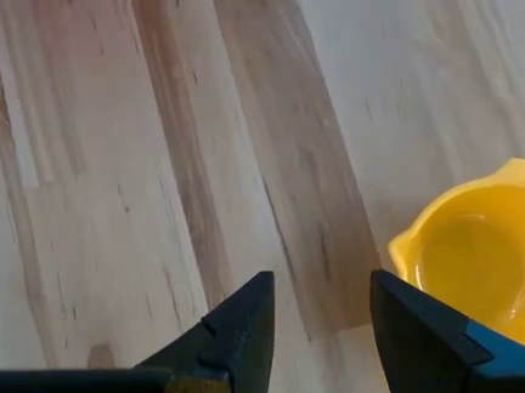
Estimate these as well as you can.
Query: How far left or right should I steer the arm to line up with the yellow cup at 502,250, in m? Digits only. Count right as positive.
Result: 0.086
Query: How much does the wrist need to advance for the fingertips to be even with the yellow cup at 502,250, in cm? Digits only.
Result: 6.6
